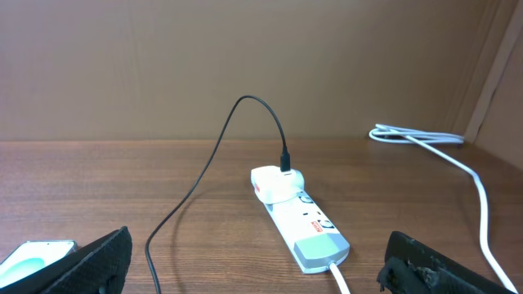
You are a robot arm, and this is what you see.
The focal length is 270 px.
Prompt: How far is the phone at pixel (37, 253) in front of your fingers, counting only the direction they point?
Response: about 0.156 meters

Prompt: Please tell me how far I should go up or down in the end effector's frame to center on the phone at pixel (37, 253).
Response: 0.173 meters down

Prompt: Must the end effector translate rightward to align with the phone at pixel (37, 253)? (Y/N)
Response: N

